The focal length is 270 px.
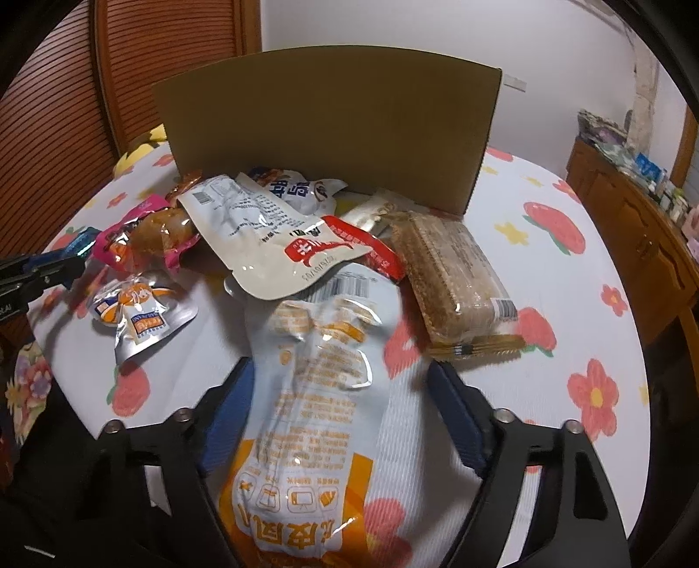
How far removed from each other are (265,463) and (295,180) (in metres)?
0.192

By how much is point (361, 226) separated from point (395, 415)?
0.367ft

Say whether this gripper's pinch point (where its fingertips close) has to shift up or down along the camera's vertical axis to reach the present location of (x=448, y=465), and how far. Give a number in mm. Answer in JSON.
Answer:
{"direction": "down", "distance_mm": 38}

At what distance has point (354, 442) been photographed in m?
0.089

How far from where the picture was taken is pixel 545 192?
23.9cm

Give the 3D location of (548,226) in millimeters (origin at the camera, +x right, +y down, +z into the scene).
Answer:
(196, -60, 196)

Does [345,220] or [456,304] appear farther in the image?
[345,220]

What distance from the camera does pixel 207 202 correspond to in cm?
16.1

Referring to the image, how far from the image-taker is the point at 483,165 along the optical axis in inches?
10.46

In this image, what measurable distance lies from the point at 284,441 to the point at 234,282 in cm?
7.0

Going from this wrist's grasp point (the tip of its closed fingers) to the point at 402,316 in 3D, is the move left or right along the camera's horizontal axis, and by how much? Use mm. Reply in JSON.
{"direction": "right", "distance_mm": 30}

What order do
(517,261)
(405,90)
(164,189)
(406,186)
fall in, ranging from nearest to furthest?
(405,90) → (517,261) → (406,186) → (164,189)

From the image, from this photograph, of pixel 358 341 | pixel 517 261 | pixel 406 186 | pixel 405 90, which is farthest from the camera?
pixel 406 186

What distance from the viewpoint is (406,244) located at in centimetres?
14.7

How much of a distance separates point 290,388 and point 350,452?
0.108 ft

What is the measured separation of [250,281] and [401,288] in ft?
0.271

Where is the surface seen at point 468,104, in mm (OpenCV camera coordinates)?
(78, -115, 125)

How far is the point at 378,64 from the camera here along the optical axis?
0.122 meters

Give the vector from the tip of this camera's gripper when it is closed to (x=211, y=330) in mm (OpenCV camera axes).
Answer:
(-73, -15, 4)

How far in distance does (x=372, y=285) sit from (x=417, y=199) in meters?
0.110

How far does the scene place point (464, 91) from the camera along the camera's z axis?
119mm

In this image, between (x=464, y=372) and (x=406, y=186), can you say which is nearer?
(x=464, y=372)

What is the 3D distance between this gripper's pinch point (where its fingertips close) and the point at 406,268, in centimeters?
6.1

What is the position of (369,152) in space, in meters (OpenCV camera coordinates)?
(0.019, -0.100, 0.178)

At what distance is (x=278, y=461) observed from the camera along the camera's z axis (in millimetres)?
76

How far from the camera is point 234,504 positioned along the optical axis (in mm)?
69

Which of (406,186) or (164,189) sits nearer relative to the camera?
(406,186)
